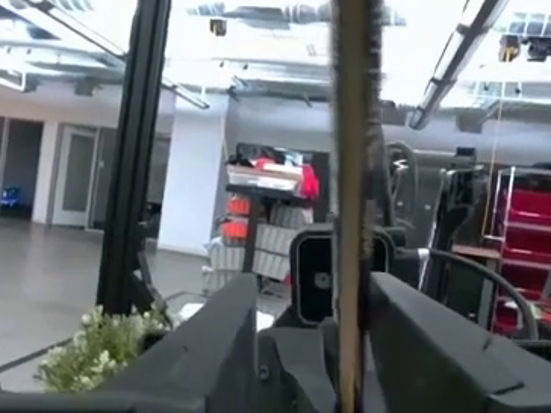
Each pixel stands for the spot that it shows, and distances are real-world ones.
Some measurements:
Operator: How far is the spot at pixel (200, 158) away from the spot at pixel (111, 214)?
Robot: 4.446 metres
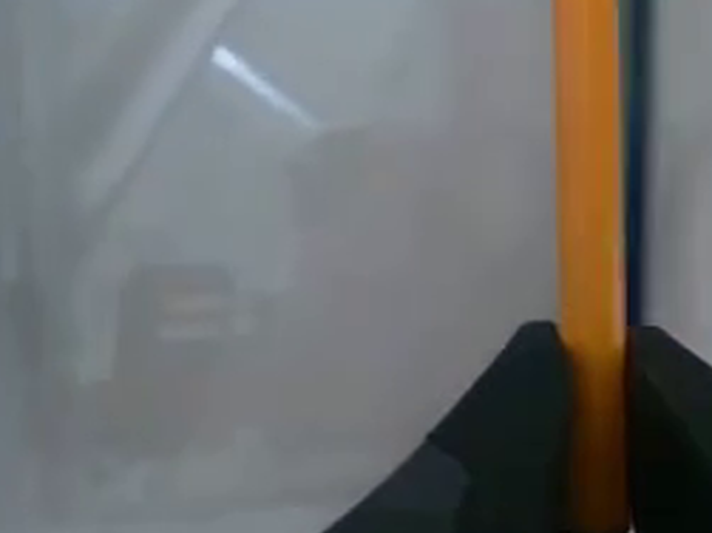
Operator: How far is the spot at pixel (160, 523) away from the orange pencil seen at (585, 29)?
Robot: 0.108 metres
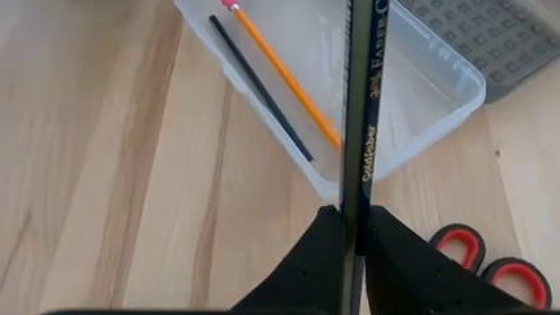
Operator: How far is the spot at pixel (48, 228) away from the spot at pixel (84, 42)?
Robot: 0.157 metres
